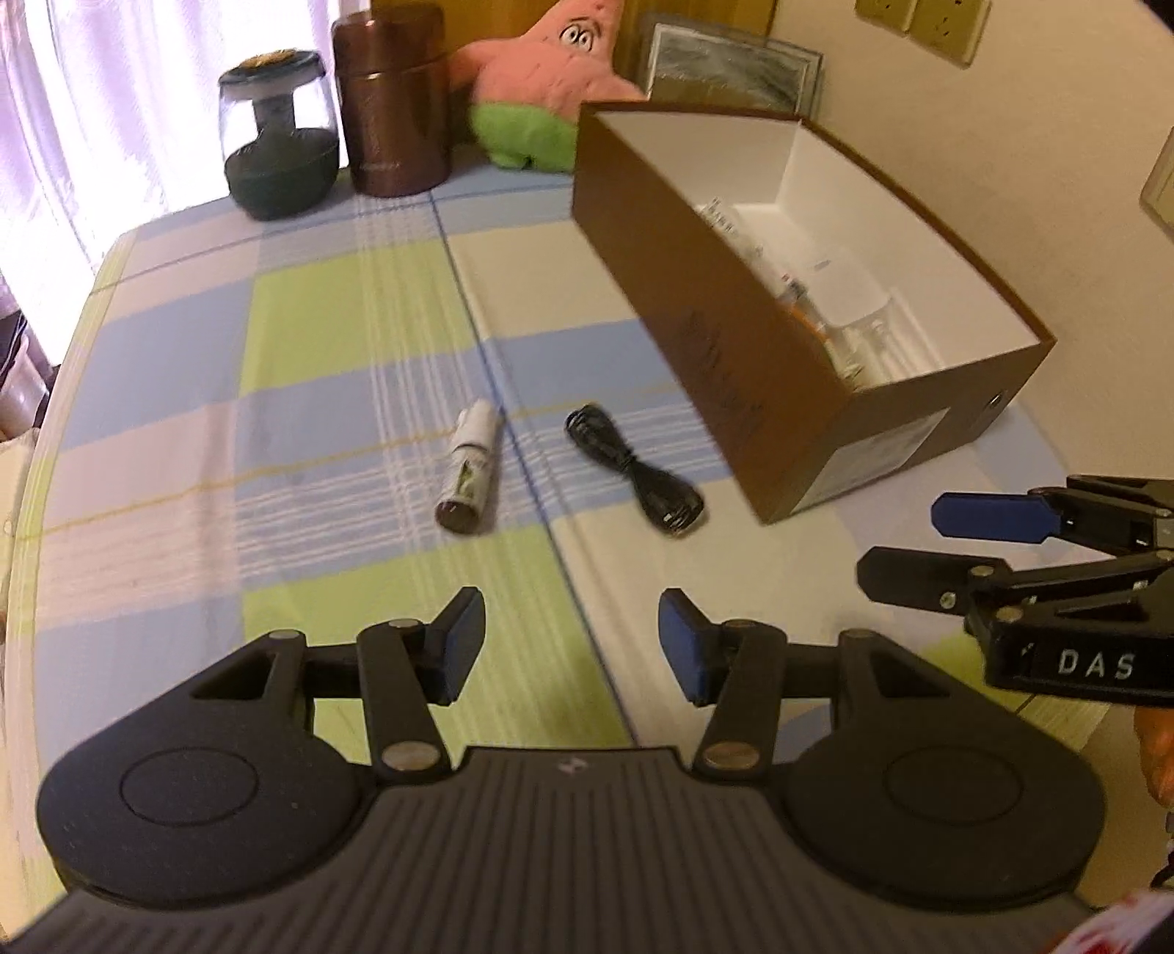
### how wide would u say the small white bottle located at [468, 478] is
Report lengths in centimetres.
Around 2.6 cm

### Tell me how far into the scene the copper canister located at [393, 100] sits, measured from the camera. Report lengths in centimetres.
Around 40.2 cm

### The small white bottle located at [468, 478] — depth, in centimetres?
Around 28.4 cm

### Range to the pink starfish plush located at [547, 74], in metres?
Around 0.421 m

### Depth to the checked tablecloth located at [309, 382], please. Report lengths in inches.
Around 13.4 in

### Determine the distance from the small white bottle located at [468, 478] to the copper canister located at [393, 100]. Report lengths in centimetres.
Around 38.0 cm

